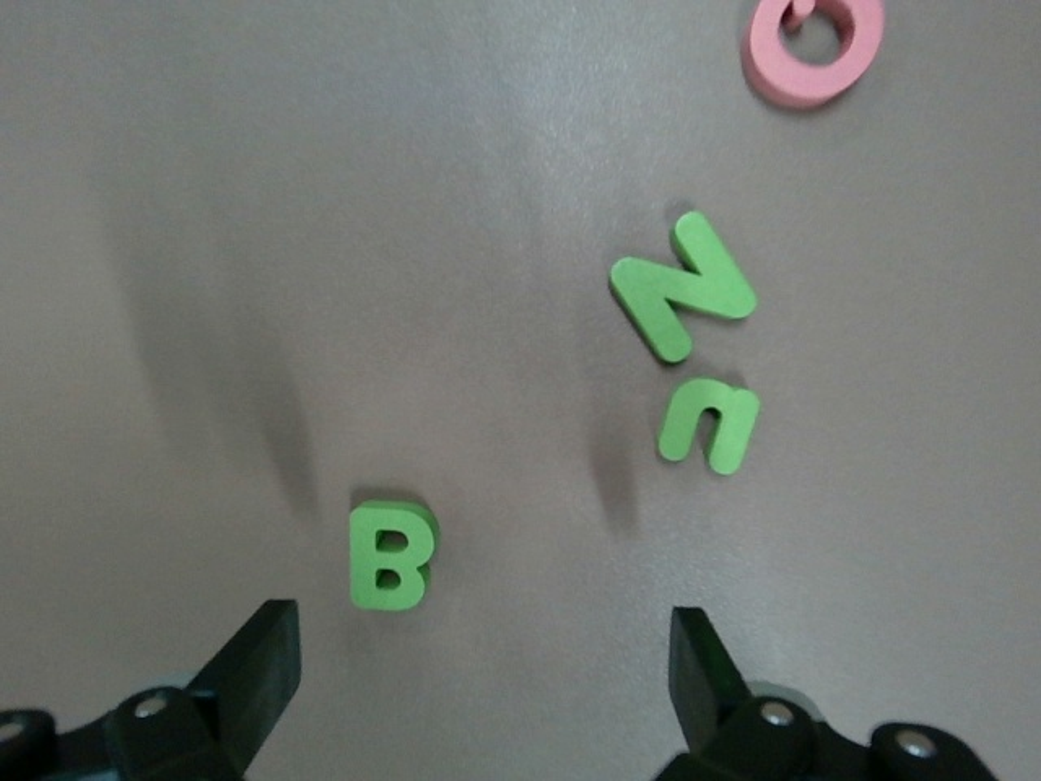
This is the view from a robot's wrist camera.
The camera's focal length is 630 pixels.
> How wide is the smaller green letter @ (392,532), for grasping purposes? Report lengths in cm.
Approx. 2.4 centimetres
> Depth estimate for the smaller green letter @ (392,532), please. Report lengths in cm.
Approx. 19.0 centimetres
